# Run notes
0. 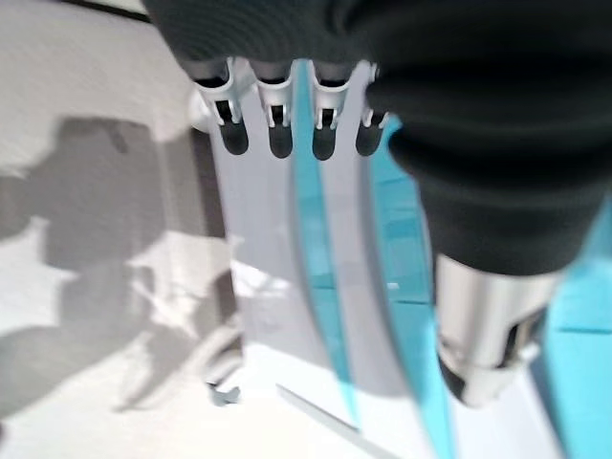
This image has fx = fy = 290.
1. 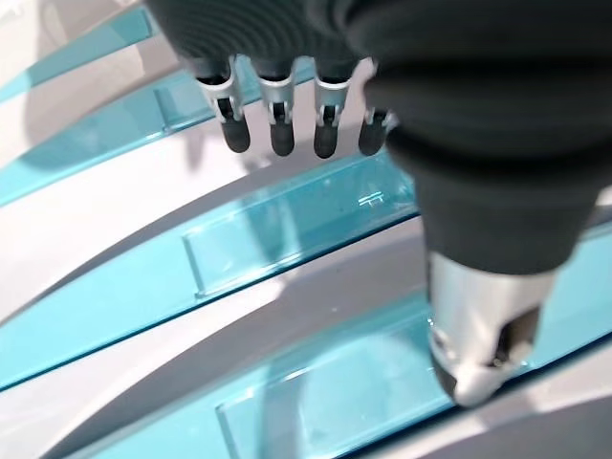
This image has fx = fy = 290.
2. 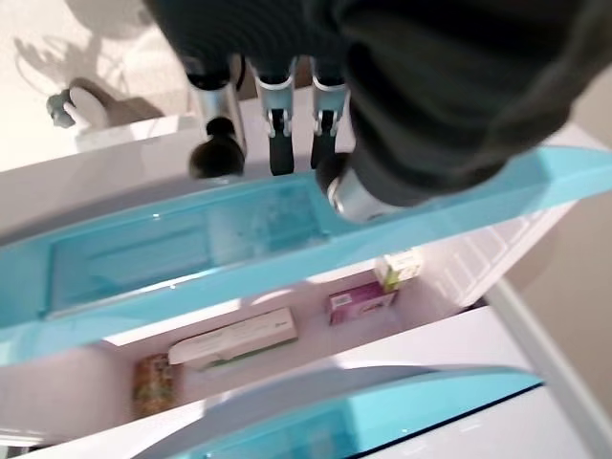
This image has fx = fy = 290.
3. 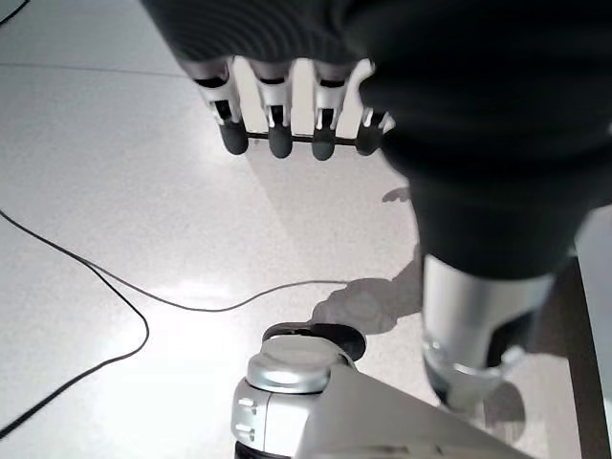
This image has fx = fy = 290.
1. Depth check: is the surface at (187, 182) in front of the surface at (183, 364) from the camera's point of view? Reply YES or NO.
NO
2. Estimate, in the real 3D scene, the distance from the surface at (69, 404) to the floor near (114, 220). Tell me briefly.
Somewhere around 367 mm.
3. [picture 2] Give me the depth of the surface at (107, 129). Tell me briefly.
Roughly 595 mm from the viewpoint.
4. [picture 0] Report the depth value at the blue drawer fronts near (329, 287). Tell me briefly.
Maybe 366 mm.
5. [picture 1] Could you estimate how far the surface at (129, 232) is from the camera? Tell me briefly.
183 mm or so.
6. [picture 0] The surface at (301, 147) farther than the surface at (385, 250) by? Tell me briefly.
The surface at (301, 147) is 88 mm farther back.
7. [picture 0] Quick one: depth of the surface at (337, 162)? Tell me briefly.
Roughly 334 mm.
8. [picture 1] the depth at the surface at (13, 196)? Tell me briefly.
That's 206 mm.
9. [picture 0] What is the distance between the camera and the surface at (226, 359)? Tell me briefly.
Looks like 655 mm.
